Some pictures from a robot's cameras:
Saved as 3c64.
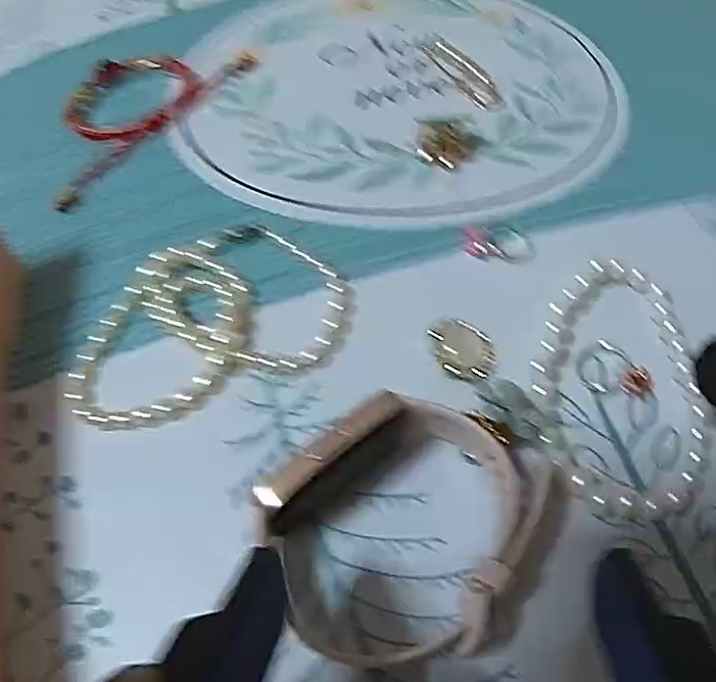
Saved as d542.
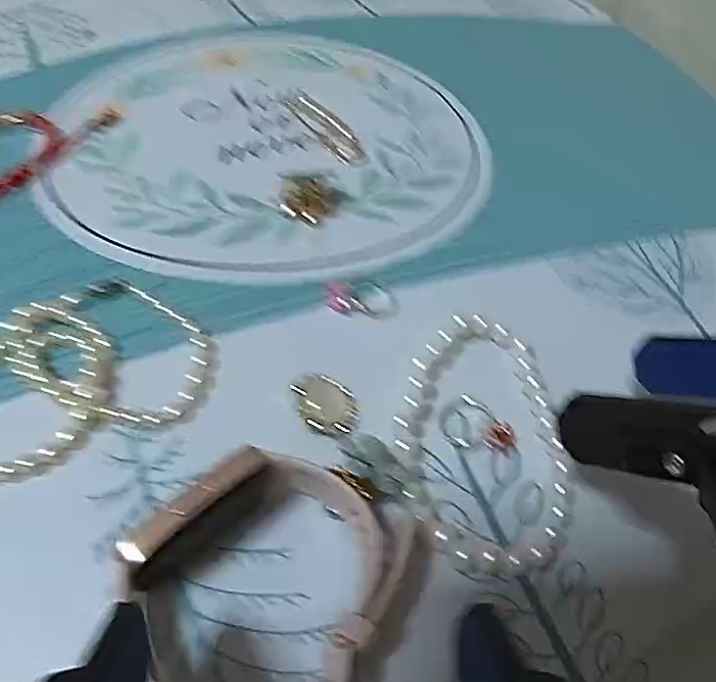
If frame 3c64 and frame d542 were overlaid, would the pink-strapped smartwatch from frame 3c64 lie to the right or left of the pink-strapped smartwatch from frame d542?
right
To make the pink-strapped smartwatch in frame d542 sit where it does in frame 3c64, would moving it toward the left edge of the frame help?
no
